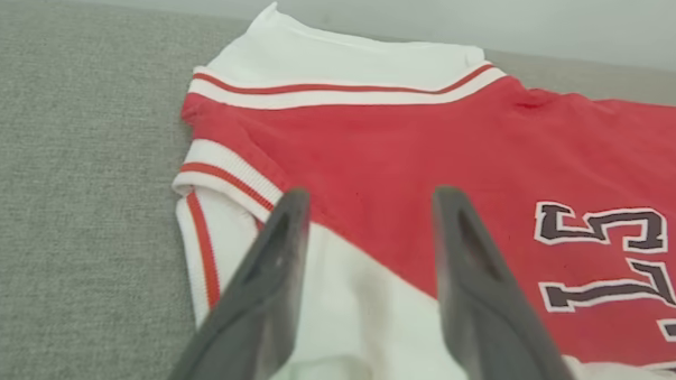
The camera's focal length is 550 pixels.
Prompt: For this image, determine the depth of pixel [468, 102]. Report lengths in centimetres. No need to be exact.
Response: 31

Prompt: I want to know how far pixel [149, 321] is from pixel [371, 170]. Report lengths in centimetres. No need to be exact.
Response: 12

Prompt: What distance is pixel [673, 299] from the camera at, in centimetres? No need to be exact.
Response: 23

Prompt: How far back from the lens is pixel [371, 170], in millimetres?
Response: 245

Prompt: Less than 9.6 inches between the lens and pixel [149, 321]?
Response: Yes.

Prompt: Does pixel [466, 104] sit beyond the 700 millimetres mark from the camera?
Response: No.

